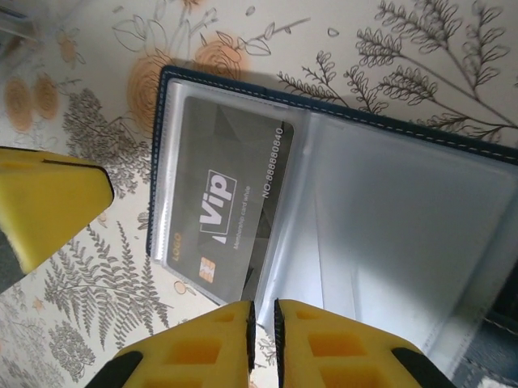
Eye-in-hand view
Query: My fingers vs the card holder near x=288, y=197: how far apart, left to right in centimetres? Round it.
Result: 1 cm to the right or so.
Query: Determine if the end effector, advanced 3 cm along its pointing direction, would still be short of the card holder.
Result: yes
Query: If I want the jaws centered on the card holder vertically in the wrist view, how far up or down do I go in centimetres? Round it.
Result: It's 2 cm up.
